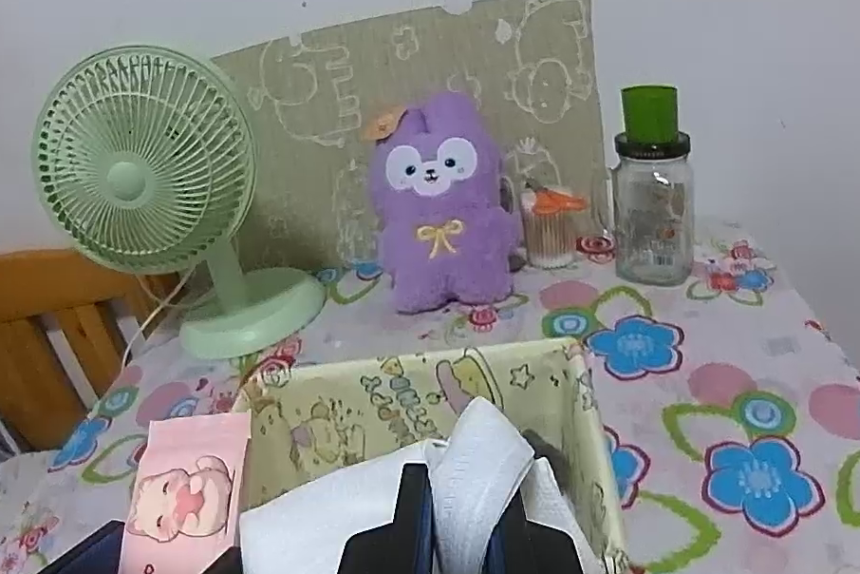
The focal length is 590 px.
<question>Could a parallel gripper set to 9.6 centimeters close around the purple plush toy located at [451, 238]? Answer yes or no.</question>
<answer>no</answer>
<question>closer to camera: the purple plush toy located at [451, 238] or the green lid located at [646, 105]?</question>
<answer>green lid</answer>
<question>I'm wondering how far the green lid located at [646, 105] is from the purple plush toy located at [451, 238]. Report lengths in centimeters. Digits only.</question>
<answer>21.8</answer>
